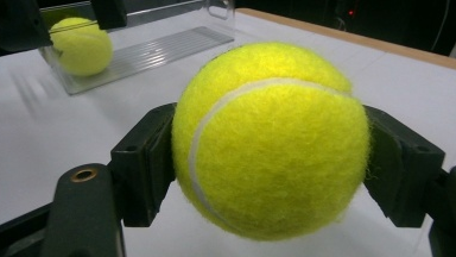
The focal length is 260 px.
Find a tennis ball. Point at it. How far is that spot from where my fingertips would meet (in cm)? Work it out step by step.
Where the fingertips would meet: at (263, 129), depth ≈ 11.2 cm
Tennis ball: at (270, 129), depth ≈ 5.6 cm
Forward = object depth - fingertip depth = 5.6 - 11.2 = -5.6 cm
Right of the fingertips ≈ -0.3 cm
Down from the fingertips ≈ -0.3 cm
Straight-line distance = sqrt(forward^2 + right^2 + down^2) = sqrt((-5.6)^2 + (-0.3)^2 + (-0.3)^2) = 5.6 cm
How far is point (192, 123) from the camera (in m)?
0.064
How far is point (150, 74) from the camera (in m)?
0.319
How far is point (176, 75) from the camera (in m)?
0.317
